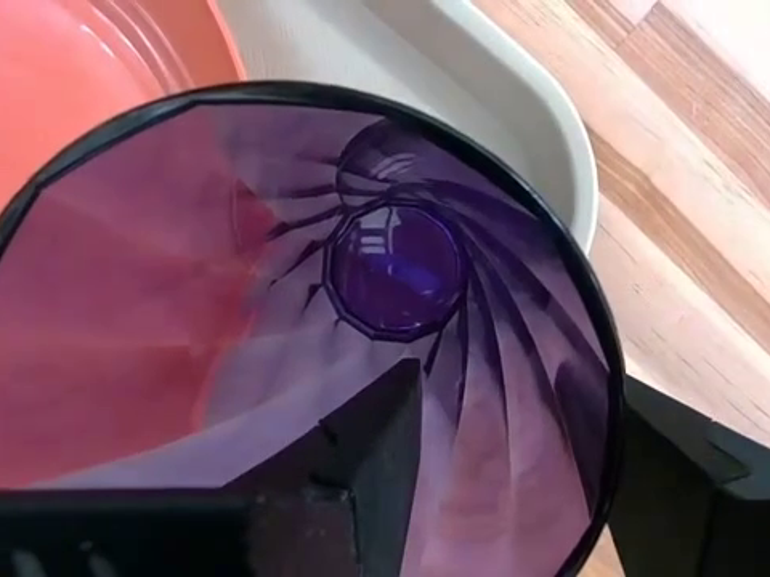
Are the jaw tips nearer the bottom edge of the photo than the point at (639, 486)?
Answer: no
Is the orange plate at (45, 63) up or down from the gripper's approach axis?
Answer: up
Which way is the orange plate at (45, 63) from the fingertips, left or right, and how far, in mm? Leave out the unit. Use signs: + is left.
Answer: 167
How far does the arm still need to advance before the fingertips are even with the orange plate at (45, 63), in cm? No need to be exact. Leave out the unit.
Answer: 12
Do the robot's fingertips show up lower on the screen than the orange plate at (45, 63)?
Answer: yes
